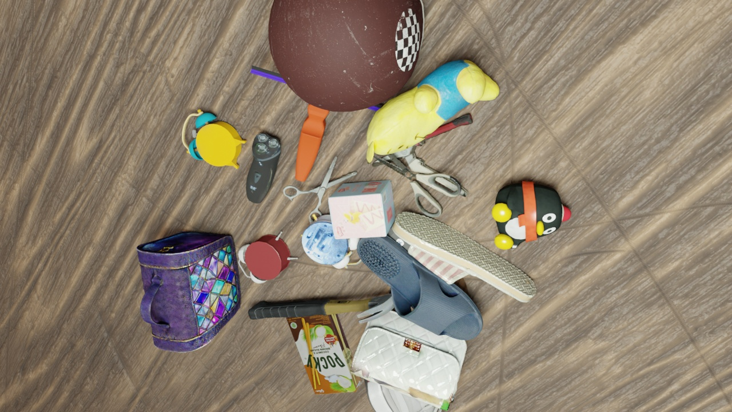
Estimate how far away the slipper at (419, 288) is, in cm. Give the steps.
Opposite edges: (356, 248), (476, 336)
Real size across the line of sight ≈ 25.8 cm
Size in the image = √((476 − 356)² + (336 − 248)²) = 149 px
Focal length ≈ 520 px
Distance from the camera = focal length × real size ÷ size in the image = 520 × 25.8 ÷ 149 = 90.0 cm
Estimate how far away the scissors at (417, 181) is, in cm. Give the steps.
Opposite edges: (377, 156), (439, 216)
Real size across the line of sight ≈ 14.9 cm
Size in the image = √((439 − 377)² + (216 − 156)²) = 86 px
Distance from the camera = focal length × real size ÷ size in the image = 520 × 14.9 ÷ 86 = 90.1 cm
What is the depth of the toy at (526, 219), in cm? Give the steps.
Opposite edges: (491, 214), (571, 214)
Real size across the line of sight ≈ 12.5 cm
Size in the image = 571 − 491 = 80 px
Distance from the camera = focal length × real size ÷ size in the image = 520 × 12.5 ÷ 80 = 81.2 cm
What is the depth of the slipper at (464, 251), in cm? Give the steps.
Opposite edges: (397, 216), (532, 298)
Real size across the line of sight ≈ 26.8 cm
Size in the image = √((532 − 397)² + (298 − 216)²) = 158 px
Distance from the camera = focal length × real size ÷ size in the image = 520 × 26.8 ÷ 158 = 88.2 cm
